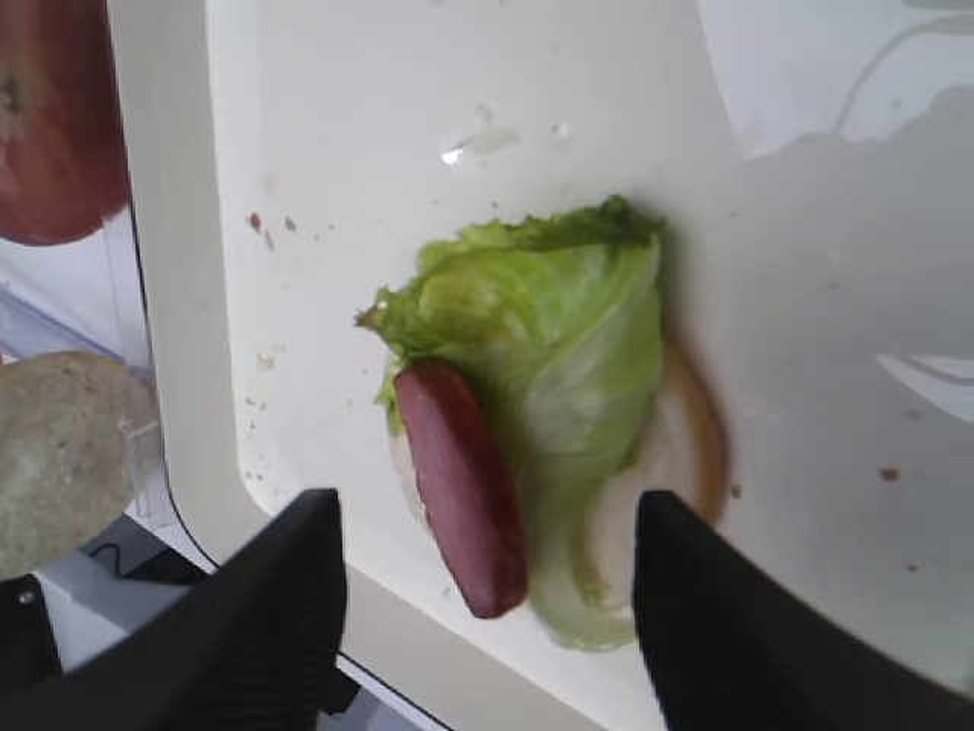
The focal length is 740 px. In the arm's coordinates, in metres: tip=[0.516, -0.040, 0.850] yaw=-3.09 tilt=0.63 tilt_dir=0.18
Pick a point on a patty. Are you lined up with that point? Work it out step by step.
Patty: pixel (463, 478)
Where the gripper would land if lowered straight down: (608, 434)
Gap right in the image: about -0.026 m
Gap up in the image: about -0.012 m
Image right, in the arm's axes = (cos(yaw), sin(yaw)) = (cos(-3.09), sin(-3.09)) = (-0.999, -0.052)
Image up, in the arm's axes = (-sin(yaw), cos(yaw)) = (0.052, -0.999)
Move = gap right * image right + gap up * image up = -0.026 * (-0.999, -0.052) + (-0.012) * (0.052, -0.999) = (0.025, 0.013) m
Target = tip + move = (0.516, -0.040) + (0.025, 0.013) = (0.541, -0.027) m
Distance to move = sqrt(0.025^2 + 0.013^2) = 0.028 m
Lined up (within 0.02 m)? 0.028 >= 0.02, so no
